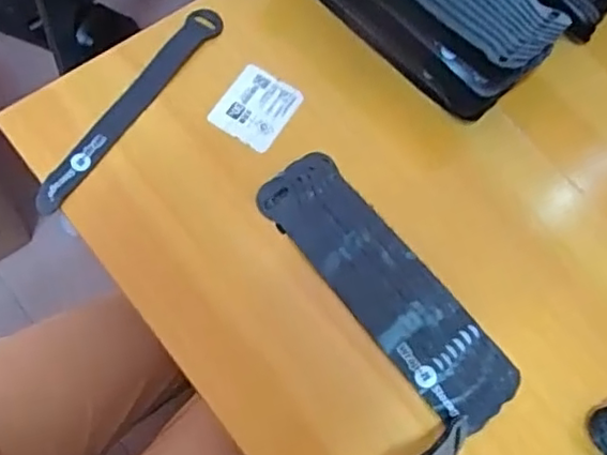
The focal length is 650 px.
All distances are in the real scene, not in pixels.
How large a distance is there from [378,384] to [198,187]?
6.88 inches

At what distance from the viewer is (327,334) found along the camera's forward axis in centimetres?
42.1

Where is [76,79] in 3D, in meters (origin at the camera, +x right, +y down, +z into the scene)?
(-0.165, -0.107, 0.456)

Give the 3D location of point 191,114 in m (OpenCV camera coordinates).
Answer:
(-0.080, -0.081, 0.456)

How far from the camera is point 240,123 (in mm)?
460

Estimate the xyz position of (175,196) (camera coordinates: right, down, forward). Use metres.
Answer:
(-0.087, -0.021, 0.433)

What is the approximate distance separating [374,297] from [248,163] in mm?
125

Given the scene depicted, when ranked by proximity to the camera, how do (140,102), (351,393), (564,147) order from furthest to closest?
(564,147) → (140,102) → (351,393)

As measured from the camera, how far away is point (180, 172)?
439mm

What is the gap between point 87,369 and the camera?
0.487m

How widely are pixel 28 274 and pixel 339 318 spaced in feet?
2.150

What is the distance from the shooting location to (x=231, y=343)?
1.365 feet

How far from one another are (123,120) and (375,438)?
0.886ft

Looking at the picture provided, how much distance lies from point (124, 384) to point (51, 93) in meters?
0.226

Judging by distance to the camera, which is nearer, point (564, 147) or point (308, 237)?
point (308, 237)

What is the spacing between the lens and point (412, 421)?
1.328 ft

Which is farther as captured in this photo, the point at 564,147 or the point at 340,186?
the point at 564,147

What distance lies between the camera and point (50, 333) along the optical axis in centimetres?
48.9

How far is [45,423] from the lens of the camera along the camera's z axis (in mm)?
470

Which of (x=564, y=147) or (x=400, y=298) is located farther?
(x=564, y=147)

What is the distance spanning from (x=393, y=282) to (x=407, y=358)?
0.050 metres

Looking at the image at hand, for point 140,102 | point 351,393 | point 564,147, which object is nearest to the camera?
point 351,393

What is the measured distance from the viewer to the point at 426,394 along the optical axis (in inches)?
16.13
